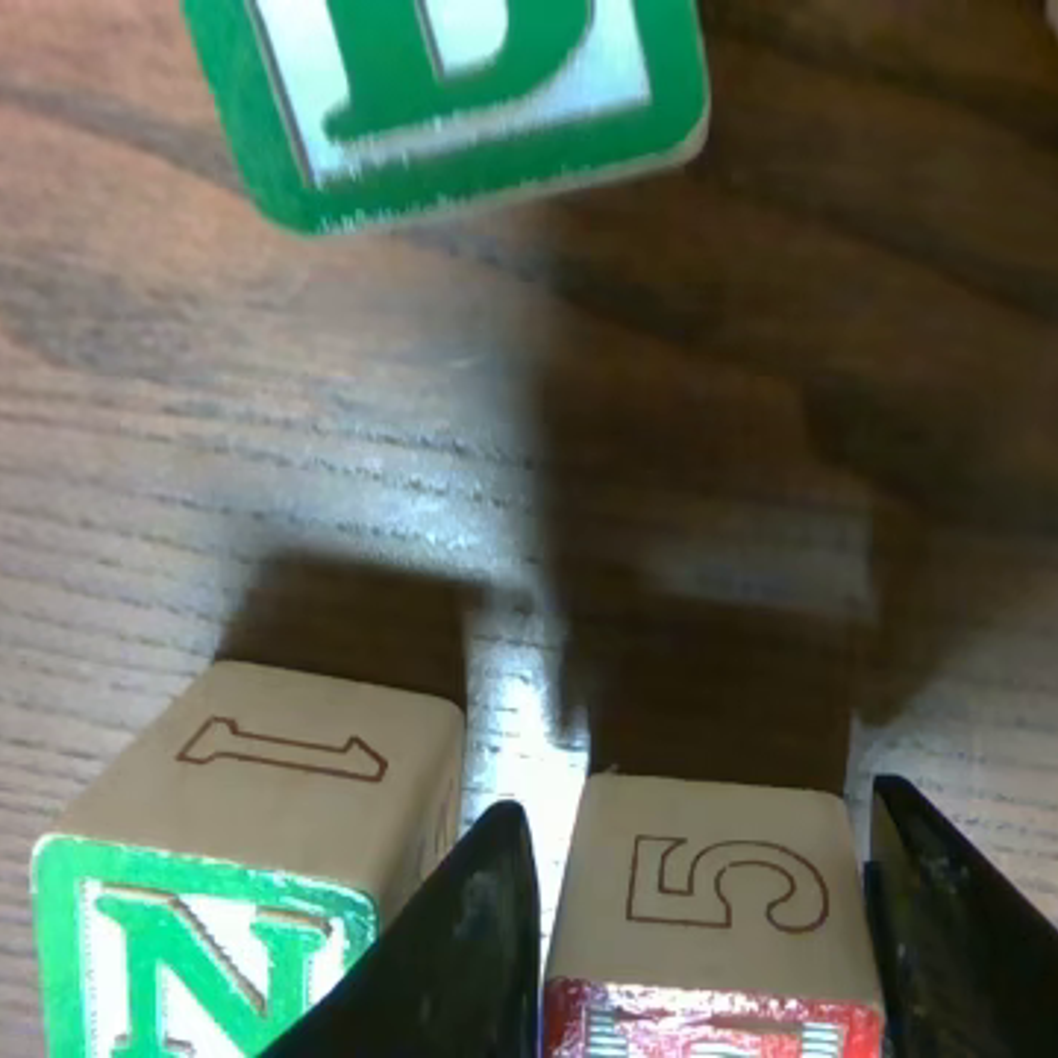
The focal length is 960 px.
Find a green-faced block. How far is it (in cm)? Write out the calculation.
Location: (412, 107)
Edge pixels: (221, 116), (706, 116)
Apparent span = 706 - 221 = 485 px
Physical span ≈ 3.0 cm
Distance = focal length · physical span / apparent span = 960 · 3.0 / 485 = 5.9 cm
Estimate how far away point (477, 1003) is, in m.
0.070
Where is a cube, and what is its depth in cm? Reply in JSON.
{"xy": [251, 839], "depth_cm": 8.2}
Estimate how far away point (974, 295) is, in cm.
9.0
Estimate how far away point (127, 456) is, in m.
0.099
